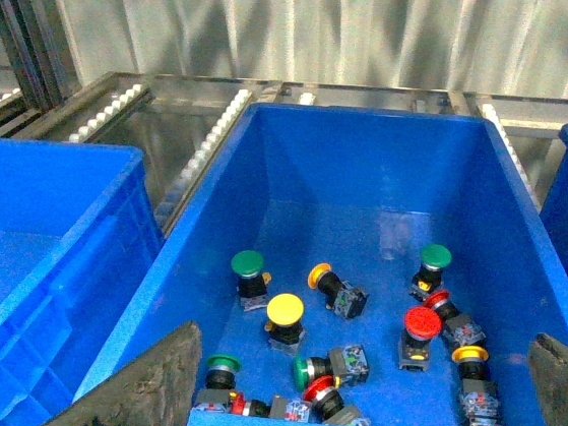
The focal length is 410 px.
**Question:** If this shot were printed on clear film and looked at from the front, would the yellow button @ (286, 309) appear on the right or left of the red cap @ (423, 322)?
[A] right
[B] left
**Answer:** [B] left

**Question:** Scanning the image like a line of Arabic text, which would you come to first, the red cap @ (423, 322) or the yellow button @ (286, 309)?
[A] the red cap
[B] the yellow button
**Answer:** [A] the red cap

